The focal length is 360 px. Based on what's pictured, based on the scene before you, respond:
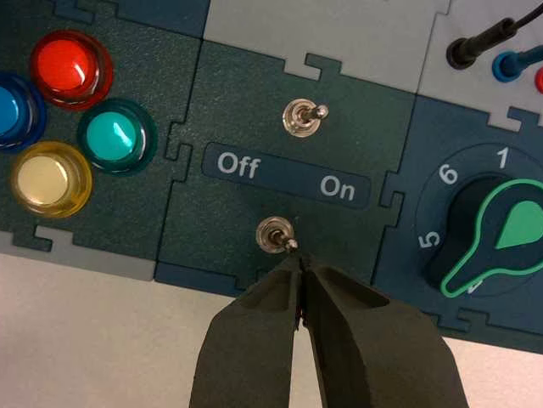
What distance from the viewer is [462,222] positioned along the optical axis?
0.516 feet

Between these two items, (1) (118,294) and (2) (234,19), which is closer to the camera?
(2) (234,19)

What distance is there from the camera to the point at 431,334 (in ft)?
0.246

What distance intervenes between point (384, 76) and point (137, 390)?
0.844 ft

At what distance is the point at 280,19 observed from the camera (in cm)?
15.7

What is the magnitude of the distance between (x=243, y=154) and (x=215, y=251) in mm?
46

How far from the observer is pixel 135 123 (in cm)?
15.1

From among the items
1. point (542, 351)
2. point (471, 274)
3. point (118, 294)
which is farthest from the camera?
point (118, 294)

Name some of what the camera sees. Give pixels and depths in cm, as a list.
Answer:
- green pointer (507,238): 15.0 cm
- bottom switch (275,235): 16.4 cm
- twin toggle (301,116): 15.8 cm

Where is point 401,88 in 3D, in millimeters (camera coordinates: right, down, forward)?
(60, -53, 163)

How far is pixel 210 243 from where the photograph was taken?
16.4cm

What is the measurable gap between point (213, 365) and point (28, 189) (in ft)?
0.407

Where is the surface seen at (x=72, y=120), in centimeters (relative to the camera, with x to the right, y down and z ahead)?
(-8.5, -3.6, 15.6)

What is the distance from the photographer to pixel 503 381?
0.274 m

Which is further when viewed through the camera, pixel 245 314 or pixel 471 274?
pixel 471 274

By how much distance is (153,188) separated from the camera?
0.526ft

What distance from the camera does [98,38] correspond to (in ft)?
0.504

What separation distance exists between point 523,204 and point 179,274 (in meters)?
0.153
